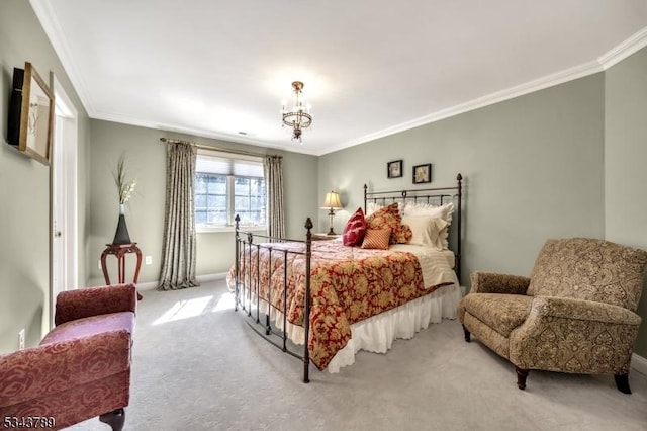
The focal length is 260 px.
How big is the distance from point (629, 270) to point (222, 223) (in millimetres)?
4790

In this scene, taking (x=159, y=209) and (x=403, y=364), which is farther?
(x=159, y=209)

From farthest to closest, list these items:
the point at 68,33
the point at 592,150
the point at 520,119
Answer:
the point at 520,119 > the point at 592,150 > the point at 68,33

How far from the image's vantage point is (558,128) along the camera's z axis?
2545 mm

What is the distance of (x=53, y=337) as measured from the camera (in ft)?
4.88

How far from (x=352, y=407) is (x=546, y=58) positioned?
3.11 m

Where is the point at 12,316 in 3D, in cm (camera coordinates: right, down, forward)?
(-165, 53, 140)

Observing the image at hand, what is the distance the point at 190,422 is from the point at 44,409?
27.3 inches

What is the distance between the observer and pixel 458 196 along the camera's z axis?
3320 mm

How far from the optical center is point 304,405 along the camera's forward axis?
5.37 ft

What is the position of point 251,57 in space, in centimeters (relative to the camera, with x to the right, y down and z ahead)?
(-61, -133, 223)

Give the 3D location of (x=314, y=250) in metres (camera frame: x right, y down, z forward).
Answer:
(-0.09, 0.38, 2.92)

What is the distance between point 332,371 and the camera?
6.43 ft

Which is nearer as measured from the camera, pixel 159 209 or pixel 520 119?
pixel 520 119

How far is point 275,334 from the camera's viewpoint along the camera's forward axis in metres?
2.59

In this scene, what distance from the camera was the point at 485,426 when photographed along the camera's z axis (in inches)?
58.6

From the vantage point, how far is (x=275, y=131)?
4.24 metres

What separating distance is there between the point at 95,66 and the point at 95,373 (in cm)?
263

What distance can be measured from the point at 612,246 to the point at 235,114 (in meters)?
4.02

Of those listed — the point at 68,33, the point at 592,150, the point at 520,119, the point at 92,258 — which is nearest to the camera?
the point at 68,33

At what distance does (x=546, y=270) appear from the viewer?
2.28 meters

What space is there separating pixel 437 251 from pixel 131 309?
2.90 metres

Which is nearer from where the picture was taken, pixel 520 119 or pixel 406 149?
pixel 520 119
